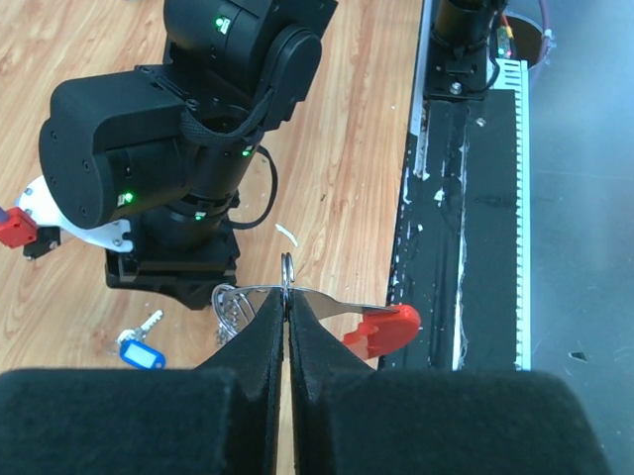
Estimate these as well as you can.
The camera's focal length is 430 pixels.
(1) how far away is the spot at pixel (x=482, y=270) from the camera in this shot
(in centimetres)
Solution: 43.0 centimetres
(2) Is the distance from the camera to the spot at pixel (x=65, y=267) smaller than the distance from the camera to the spot at pixel (x=121, y=61)? Return a boolean.
Solution: true
(3) Find the distance between the spot at pixel (x=362, y=215) and the camera. (in centimetres)
Solution: 46.0 centimetres
